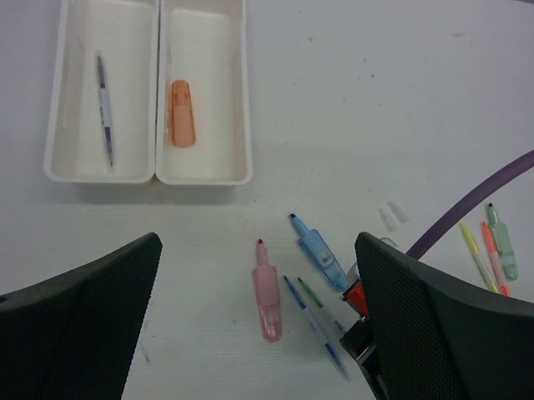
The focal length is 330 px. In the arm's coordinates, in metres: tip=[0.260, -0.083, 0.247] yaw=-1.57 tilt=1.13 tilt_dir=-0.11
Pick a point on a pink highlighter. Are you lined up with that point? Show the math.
Pink highlighter: at (264, 274)
Where the gripper would land if lowered straight down: (214, 279)
Offset right in the image ~ 0.055 m
Offset up in the image ~ 0.006 m
Image right, in the arm's axes = (cos(yaw), sin(yaw)) = (cos(-1.57), sin(-1.57)) = (0.001, -1.000)
Image up, in the arm's axes = (-sin(yaw), cos(yaw)) = (1.000, 0.001)
Move = offset right * image right + offset up * image up = 0.055 * (0.001, -1.000) + 0.006 * (1.000, 0.001) = (0.006, -0.055) m
Goal = tip + move = (0.260, -0.083) + (0.006, -0.055) = (0.266, -0.138) m
Distance to move = sqrt(0.006**2 + (-0.055)**2) = 0.055 m
Lined up (within 0.02 m)? 0.055 >= 0.02, so no
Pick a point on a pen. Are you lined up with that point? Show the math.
Pen: at (315, 327)
Where the gripper would land if lowered straight down: (214, 279)
Offset right in the image ~ 0.120 m
Offset up in the image ~ -0.054 m
Image right, in the arm's axes = (cos(yaw), sin(yaw)) = (cos(-1.57), sin(-1.57)) = (0.001, -1.000)
Image up, in the arm's axes = (-sin(yaw), cos(yaw)) = (1.000, 0.001)
Move = offset right * image right + offset up * image up = 0.120 * (0.001, -1.000) + (-0.054) * (1.000, 0.001) = (-0.054, -0.120) m
Goal = tip + move = (0.260, -0.083) + (-0.054, -0.120) = (0.206, -0.203) m
Distance to move = sqrt((-0.054)**2 + (-0.120)**2) = 0.132 m
Lined up (within 0.02 m)? 0.132 >= 0.02, so no
